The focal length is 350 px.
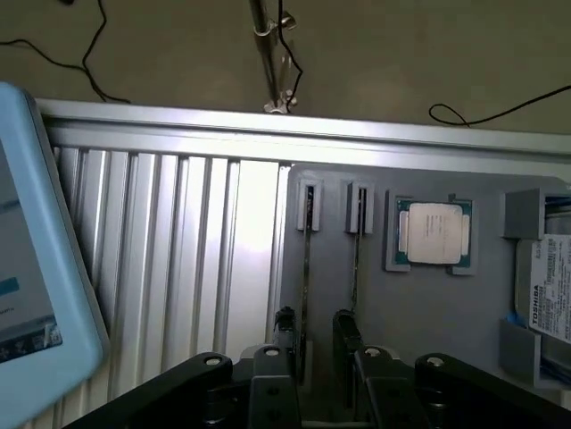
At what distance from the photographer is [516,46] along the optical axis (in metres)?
1.16

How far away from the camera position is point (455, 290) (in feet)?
0.84

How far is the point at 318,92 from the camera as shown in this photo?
1154 millimetres

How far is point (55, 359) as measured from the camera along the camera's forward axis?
231 mm

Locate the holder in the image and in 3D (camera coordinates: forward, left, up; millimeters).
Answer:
[401, 321], at (255, -85, -75)

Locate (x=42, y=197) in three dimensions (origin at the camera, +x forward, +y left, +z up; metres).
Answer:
(0.230, 0.160, 0.014)

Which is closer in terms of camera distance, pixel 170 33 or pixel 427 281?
pixel 427 281

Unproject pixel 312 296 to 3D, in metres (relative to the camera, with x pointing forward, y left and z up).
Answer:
(0.258, -0.020, -0.057)

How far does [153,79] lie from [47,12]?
44.0 centimetres

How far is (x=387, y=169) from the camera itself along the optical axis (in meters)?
0.26

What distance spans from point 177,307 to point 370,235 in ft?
0.51

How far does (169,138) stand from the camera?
27.1 centimetres

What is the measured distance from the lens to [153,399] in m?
0.08

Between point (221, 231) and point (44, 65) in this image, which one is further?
point (44, 65)

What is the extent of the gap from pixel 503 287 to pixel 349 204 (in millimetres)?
129

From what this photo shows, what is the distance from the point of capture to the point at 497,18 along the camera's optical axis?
1.16 metres

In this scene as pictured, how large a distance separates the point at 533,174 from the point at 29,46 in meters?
1.52

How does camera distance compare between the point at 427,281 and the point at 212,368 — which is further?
the point at 427,281
